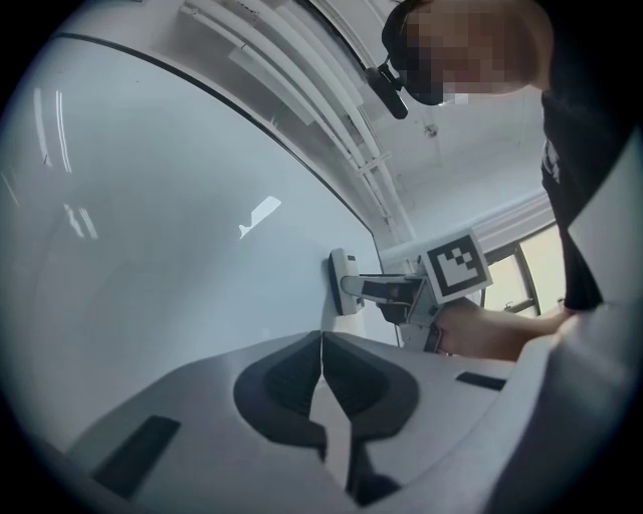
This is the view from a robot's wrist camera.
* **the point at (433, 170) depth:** 210 cm
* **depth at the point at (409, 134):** 156 cm
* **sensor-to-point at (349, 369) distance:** 7 cm
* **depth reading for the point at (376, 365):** 6 cm
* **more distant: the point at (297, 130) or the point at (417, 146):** The point at (417, 146)
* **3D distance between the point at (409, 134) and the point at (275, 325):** 258 cm
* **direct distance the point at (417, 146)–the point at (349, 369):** 276 cm
